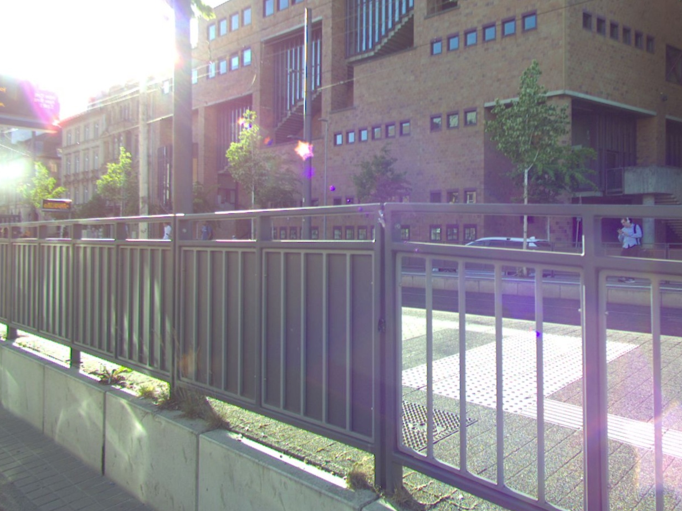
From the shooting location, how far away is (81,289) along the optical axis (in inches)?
151

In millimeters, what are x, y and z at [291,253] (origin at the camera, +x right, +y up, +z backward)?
(-1889, 70, -22024)

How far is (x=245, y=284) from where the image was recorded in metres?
16.4

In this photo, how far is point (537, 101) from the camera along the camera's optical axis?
1380 cm

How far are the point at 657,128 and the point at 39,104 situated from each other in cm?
3212

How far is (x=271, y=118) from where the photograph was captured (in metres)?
45.4

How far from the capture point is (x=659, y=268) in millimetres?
12723

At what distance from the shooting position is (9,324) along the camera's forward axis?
5506 millimetres

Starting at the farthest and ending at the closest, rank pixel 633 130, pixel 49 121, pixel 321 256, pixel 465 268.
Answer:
1. pixel 633 130
2. pixel 321 256
3. pixel 465 268
4. pixel 49 121

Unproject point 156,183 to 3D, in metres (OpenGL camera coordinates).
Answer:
(-18.47, 7.10, -57.18)

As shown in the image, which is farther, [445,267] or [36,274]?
[445,267]

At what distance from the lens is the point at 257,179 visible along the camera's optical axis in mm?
22241

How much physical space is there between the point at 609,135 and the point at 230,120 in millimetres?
32294

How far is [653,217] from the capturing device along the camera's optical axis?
2841 cm

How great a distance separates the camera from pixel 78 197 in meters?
71.9

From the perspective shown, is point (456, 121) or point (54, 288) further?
point (456, 121)

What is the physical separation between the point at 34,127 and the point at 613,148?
98.2 ft

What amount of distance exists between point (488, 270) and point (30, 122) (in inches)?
462

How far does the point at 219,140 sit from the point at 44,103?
1701 inches

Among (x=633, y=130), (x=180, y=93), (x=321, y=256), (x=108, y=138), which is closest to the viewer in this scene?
(x=180, y=93)

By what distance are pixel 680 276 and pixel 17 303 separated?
1306cm

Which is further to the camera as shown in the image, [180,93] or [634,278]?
[634,278]

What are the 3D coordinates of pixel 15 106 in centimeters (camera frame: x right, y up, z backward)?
(-516, 232, -914)
